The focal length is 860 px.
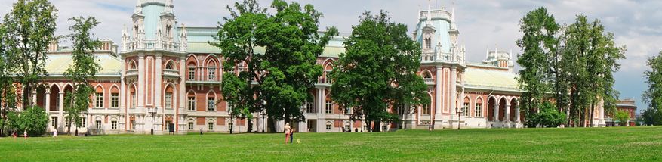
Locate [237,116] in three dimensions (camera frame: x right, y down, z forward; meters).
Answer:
(-7.58, 2.85, 70.03)

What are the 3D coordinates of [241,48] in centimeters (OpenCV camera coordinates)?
(-692, -256, 6727)

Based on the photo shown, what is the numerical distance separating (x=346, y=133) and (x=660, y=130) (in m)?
20.4

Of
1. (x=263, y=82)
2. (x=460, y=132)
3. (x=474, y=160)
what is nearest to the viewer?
(x=474, y=160)

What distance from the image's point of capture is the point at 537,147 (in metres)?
28.9

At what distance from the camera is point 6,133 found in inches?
2592

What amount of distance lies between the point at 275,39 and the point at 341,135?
16300 mm

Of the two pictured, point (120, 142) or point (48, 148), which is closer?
point (48, 148)

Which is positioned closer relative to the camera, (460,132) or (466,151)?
(466,151)

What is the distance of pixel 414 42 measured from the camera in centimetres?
6870

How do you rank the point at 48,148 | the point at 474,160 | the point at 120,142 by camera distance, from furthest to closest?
the point at 120,142, the point at 48,148, the point at 474,160

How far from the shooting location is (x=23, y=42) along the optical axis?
63534mm

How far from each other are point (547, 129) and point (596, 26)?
16804 millimetres

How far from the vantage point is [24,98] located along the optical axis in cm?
6972

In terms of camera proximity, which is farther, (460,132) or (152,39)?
(152,39)

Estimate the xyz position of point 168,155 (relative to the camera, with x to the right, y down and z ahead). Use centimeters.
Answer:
(-552, 254, 2951)

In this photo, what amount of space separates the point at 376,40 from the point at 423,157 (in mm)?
41687

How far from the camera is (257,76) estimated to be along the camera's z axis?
65.8 m

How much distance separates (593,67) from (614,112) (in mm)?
8013

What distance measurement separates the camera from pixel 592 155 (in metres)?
23.9

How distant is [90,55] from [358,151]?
41263mm

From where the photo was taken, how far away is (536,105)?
70534mm

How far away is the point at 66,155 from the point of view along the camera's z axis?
100 ft
